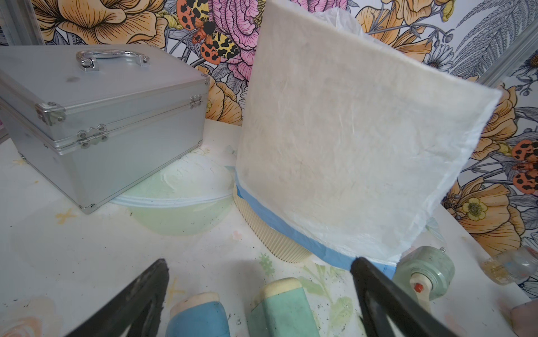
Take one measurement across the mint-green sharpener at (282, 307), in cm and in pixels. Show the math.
Real span ≈ 6.8 cm
Opposite edges: (251, 307), (309, 307)
Apparent span = 309 − 251 = 58 px
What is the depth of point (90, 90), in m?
0.232
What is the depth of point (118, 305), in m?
0.062
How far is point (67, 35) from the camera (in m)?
0.419
